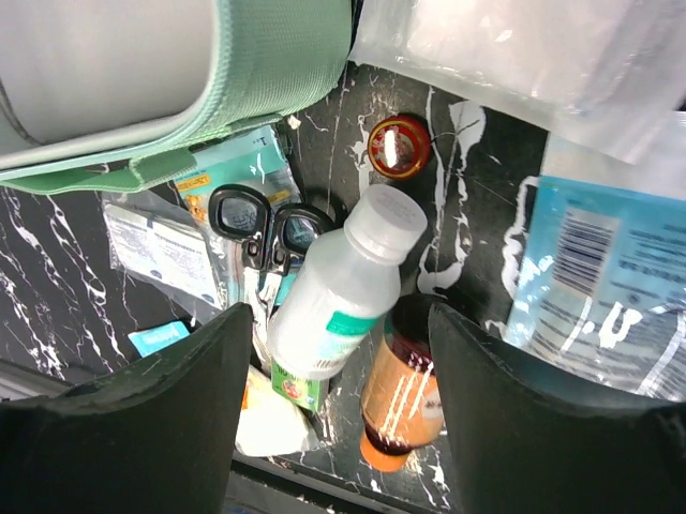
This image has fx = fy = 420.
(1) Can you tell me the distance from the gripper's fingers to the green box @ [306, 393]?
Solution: 127 millimeters
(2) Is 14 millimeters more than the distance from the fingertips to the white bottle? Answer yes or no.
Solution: no
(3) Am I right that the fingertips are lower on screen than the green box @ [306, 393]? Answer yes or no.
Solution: no
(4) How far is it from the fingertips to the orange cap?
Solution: 118 millimeters
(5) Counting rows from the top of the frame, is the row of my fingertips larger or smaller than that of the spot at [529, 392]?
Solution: smaller
